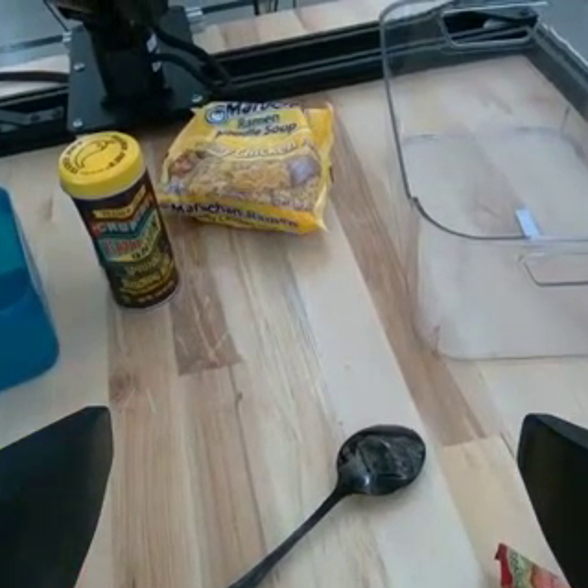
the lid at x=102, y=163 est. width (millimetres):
47
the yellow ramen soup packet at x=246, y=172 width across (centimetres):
12.6
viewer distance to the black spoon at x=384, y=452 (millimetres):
317
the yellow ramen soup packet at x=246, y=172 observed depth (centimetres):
42.5
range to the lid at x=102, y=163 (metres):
0.337
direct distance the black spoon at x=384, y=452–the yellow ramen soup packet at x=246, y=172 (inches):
8.7
